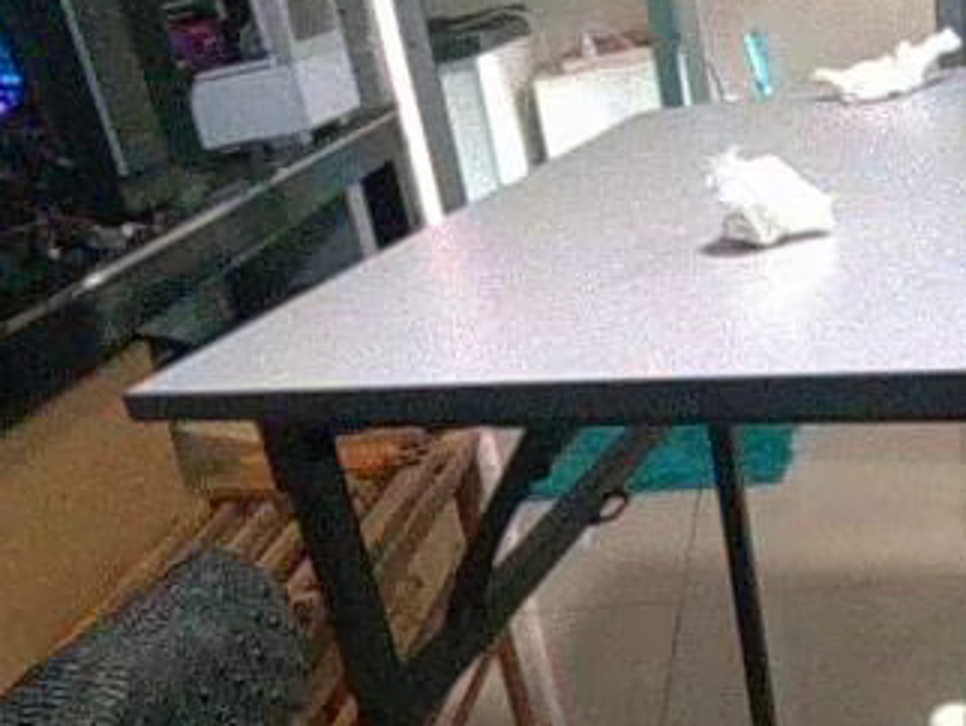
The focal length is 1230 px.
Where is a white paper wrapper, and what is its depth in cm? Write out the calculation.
Location: (772, 205)
Endpoints: (720, 204), (810, 183)
Size in the image = √((810 − 720)² + (204 − 183)²) = 92 px
Physical size ≈ 4.9 cm
Depth = focal length × physical size ÷ size in the image = 1230 × 4.9 ÷ 92 = 65.5 cm
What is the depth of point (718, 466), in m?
1.280
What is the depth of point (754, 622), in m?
1.336
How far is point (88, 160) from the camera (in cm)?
114.2
